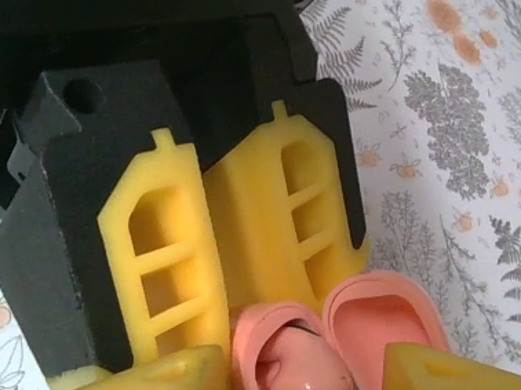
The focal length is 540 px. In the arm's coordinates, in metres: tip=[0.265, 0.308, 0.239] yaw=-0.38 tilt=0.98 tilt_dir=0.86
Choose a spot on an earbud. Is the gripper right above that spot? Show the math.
Earbud: pixel (303, 379)
Where the gripper would land: (302, 370)
Error right in the image ~ 0.000 m
Error up in the image ~ -0.002 m
Image right, in the arm's axes = (cos(yaw), sin(yaw)) = (cos(-0.38), sin(-0.38)) = (0.929, -0.371)
Image up, in the arm's axes = (-sin(yaw), cos(yaw)) = (0.371, 0.929)
Move = error right * image right + error up * image up = 0.000 * (0.929, -0.371) + (-0.002) * (0.371, 0.929) = (-0.001, -0.002) m
Goal = tip + move = (0.265, 0.308) + (-0.001, -0.002) = (0.264, 0.306) m
Length of the move = sqrt((-0.001)**2 + (-0.002)**2) = 0.002 m
Lined up (within 0.02 m)? 0.002 < 0.02, so yes
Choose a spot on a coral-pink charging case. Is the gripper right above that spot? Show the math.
Coral-pink charging case: pixel (378, 309)
Where the gripper would land: (302, 370)
Error right in the image ~ 0.015 m
Error up in the image ~ 0.011 m
Image right, in the arm's axes = (cos(yaw), sin(yaw)) = (cos(-0.38), sin(-0.38)) = (0.929, -0.371)
Image up, in the arm's axes = (-sin(yaw), cos(yaw)) = (0.371, 0.929)
Move = error right * image right + error up * image up = 0.015 * (0.929, -0.371) + 0.011 * (0.371, 0.929) = (0.018, 0.005) m
Goal = tip + move = (0.265, 0.308) + (0.018, 0.005) = (0.283, 0.313) m
Length of the move = sqrt(0.018**2 + 0.005**2) = 0.019 m
Lined up (within 0.02 m)? 0.019 < 0.02, so yes
